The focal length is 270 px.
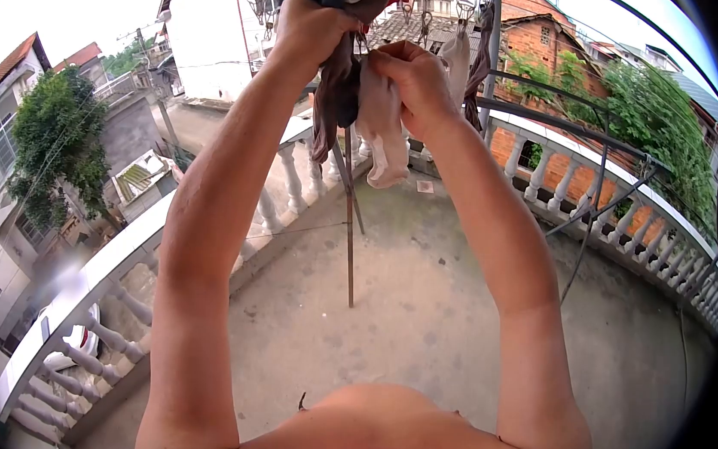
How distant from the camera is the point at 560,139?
1.438 metres

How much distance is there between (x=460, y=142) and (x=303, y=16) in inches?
7.35

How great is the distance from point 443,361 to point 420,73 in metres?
1.490

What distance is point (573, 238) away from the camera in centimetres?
198.7

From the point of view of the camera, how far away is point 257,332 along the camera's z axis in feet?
4.637

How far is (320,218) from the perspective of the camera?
1951mm

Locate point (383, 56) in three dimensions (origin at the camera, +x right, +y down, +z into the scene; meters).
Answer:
(0.028, -0.168, 0.227)

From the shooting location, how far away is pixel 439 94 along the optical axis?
0.730 feet

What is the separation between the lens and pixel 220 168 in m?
0.186

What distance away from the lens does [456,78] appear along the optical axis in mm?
305

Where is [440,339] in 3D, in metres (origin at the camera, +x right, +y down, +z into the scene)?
(0.497, 0.679, 1.418)

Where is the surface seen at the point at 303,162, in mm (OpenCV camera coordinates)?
(-380, -428, 1753)

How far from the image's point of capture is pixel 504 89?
491.3 centimetres

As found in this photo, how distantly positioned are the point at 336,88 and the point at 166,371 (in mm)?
303

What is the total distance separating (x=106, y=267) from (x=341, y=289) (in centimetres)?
133.0

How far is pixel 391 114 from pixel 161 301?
0.293 meters

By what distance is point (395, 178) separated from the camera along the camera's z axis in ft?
1.118
